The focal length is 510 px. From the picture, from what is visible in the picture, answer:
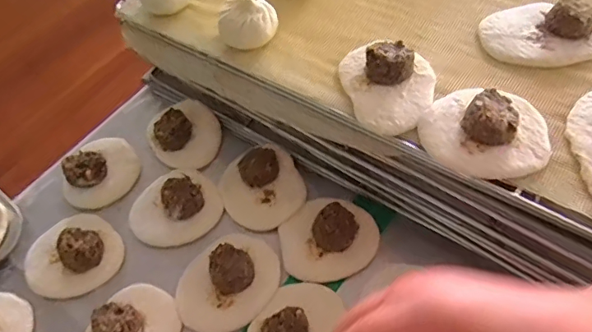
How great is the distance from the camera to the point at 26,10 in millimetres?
932

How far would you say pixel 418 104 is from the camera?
429mm

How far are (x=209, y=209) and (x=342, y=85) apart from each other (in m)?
0.182

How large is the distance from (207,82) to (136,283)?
0.210m

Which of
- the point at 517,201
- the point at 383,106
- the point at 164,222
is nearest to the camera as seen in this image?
the point at 517,201

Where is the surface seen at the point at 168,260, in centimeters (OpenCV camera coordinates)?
(-12.3, 9.2, 49.2)

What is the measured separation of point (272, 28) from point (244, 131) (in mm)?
125

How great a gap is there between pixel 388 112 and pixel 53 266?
34.5 cm

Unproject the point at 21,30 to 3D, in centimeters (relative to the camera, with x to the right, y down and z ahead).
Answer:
(-50.4, -24.9, 93.8)

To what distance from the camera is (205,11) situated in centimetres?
54.0

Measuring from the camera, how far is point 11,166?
96.1 centimetres

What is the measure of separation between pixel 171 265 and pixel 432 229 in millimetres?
249

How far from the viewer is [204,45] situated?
19.68 inches

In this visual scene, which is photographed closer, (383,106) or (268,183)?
(383,106)

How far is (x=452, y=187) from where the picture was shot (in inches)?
16.55

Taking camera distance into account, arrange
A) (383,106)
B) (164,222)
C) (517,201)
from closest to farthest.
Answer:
(517,201) < (383,106) < (164,222)

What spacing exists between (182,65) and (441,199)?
0.295m

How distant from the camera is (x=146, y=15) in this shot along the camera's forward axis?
53.6 cm

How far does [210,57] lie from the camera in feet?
1.636

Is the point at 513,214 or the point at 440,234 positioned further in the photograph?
the point at 440,234

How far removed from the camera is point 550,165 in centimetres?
38.8

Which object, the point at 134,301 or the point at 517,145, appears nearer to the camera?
the point at 517,145

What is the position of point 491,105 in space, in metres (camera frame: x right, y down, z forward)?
(0.152, -0.047, 0.396)
